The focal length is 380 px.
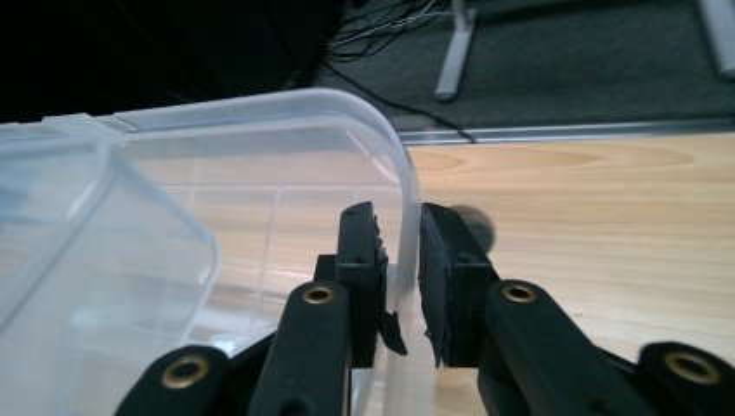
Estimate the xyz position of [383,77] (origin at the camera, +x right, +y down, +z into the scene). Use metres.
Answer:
(0.069, -0.524, 1.510)

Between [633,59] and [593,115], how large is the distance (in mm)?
260

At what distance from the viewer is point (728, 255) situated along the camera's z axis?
203mm

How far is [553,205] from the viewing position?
0.824 feet

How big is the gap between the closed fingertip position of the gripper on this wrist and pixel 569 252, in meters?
0.166

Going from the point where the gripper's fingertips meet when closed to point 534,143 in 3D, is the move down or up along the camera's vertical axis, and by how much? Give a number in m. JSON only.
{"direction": "up", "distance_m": 0.056}

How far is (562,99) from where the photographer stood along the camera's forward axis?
3.791 feet

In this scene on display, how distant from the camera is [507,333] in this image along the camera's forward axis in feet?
0.203

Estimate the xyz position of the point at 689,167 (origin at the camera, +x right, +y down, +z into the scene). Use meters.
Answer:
(0.205, -0.026, 0.237)

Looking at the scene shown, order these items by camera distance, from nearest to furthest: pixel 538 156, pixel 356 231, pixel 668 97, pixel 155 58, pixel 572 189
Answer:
1. pixel 356 231
2. pixel 572 189
3. pixel 538 156
4. pixel 668 97
5. pixel 155 58

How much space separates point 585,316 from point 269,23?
1.508 m

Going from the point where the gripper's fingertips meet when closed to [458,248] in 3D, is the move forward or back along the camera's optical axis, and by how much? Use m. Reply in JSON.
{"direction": "back", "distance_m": 0.031}

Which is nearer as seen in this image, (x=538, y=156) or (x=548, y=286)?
(x=548, y=286)

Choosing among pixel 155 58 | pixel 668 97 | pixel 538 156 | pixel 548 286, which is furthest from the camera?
pixel 155 58

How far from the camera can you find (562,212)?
24.7 cm

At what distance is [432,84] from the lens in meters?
1.392

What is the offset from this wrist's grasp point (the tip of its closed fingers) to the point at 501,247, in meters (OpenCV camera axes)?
(0.079, 0.019, 0.134)

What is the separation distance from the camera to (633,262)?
21.5 centimetres

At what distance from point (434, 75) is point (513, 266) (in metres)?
1.302

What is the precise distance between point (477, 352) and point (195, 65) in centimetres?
149.9

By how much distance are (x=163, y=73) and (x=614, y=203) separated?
1391mm

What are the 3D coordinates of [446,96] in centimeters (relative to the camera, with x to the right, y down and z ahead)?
(27.3, -38.3, 129.0)

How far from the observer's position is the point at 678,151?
9.67 inches

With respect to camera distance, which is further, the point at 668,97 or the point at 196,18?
the point at 196,18

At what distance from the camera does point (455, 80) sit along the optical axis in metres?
1.306

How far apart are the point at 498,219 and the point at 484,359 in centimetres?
19.6

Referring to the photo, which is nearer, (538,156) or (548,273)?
(548,273)
